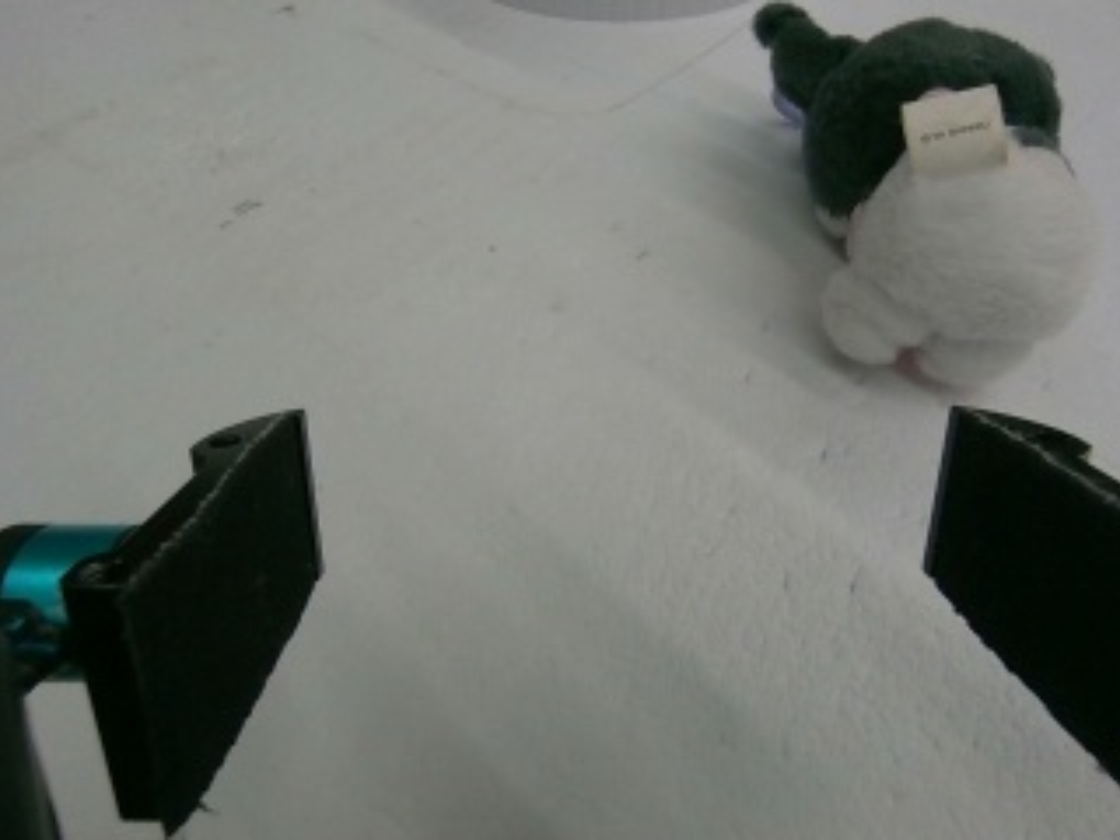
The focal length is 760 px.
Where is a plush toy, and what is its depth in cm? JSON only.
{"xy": [957, 288], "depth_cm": 15.6}
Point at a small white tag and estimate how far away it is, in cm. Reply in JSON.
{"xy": [953, 120], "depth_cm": 15.4}
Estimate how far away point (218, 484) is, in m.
0.079
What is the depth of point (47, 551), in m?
0.074
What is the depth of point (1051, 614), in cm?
8.0
